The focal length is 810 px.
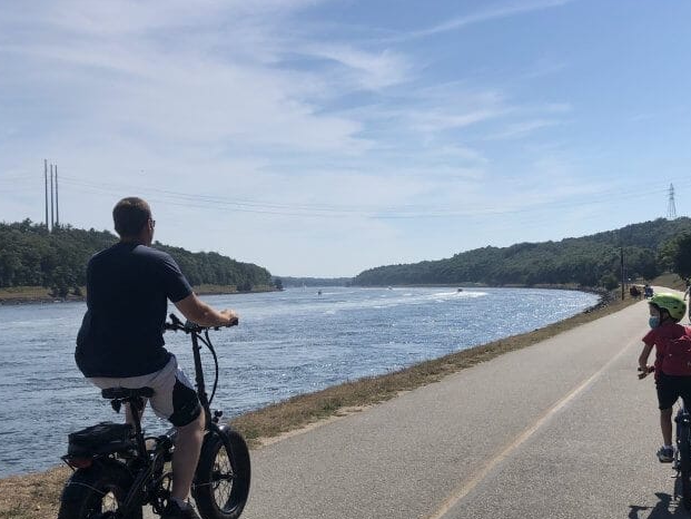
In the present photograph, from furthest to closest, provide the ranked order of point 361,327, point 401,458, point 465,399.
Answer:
point 361,327
point 465,399
point 401,458

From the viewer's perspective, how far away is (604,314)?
1891 inches

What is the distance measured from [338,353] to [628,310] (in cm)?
2496

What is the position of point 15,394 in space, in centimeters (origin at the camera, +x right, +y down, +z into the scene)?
(-955, 396, 2425)

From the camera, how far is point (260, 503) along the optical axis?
6.61 meters

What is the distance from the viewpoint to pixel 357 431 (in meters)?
10.3

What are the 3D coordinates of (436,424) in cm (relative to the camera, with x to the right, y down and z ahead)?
(121, 219, 1056)

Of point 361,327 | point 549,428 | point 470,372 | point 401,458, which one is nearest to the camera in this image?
point 401,458

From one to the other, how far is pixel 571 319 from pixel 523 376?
3198cm

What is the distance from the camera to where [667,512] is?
6089mm

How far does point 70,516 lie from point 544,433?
658 centimetres

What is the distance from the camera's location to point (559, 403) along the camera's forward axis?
12.2m

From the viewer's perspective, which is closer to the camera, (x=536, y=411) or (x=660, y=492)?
(x=660, y=492)

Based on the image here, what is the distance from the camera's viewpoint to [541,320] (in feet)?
200

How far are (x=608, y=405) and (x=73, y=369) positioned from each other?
2474cm

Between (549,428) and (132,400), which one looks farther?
(549,428)

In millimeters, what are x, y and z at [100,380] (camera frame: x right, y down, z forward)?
(-1426, 713, 4853)

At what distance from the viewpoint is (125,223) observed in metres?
4.96

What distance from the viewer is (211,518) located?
221 inches

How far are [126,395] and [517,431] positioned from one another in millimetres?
6206

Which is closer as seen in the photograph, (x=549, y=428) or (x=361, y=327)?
(x=549, y=428)

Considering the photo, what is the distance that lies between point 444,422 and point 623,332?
20725 millimetres

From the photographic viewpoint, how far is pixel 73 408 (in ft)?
69.0
